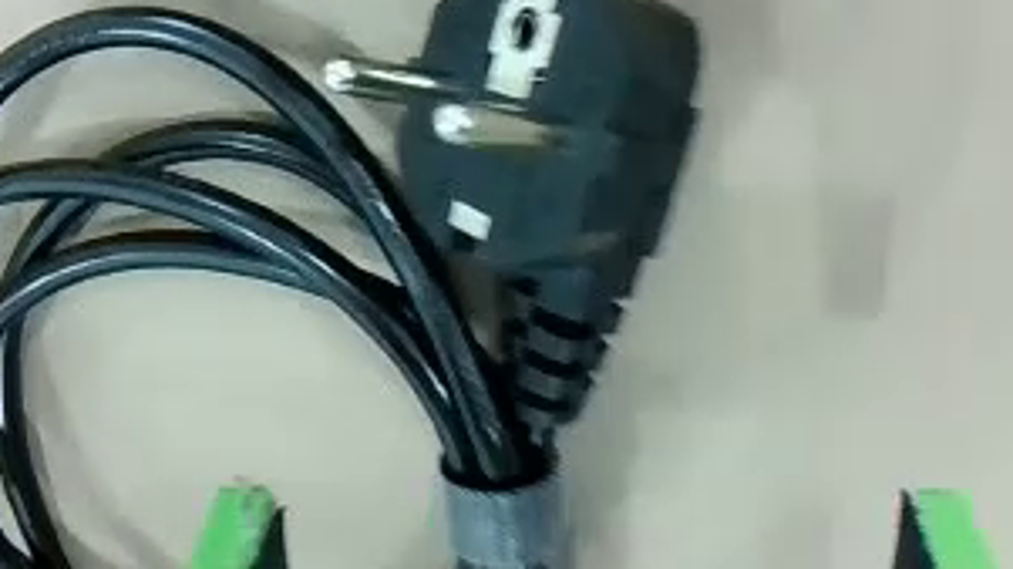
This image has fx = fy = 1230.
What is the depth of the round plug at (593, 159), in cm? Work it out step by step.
Real span ≈ 3.5 cm
Opposite edges: (446, 247), (692, 101)
Span in pixels = sqrt((692 - 446)^2 + (247 - 101)^2) = 286 px
Distance = focal length * real span / span in pixels = 1230 * 3.5 / 286 = 15.1 cm
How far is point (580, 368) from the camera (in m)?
0.165
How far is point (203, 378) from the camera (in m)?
0.195
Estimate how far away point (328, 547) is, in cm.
20.3
